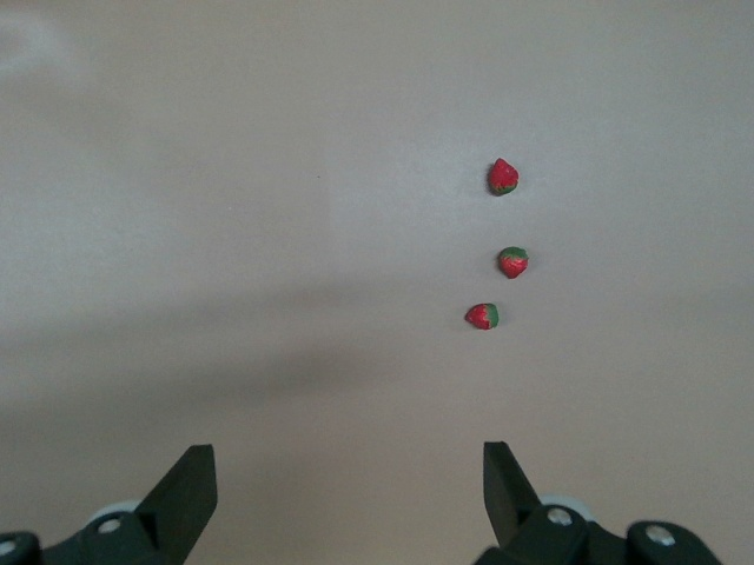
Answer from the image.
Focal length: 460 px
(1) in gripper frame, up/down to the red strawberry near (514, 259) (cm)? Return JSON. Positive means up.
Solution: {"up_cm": 4.6}
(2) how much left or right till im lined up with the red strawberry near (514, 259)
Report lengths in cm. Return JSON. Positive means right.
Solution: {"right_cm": 17.0}
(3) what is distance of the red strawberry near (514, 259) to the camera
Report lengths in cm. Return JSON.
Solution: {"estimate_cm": 52.9}
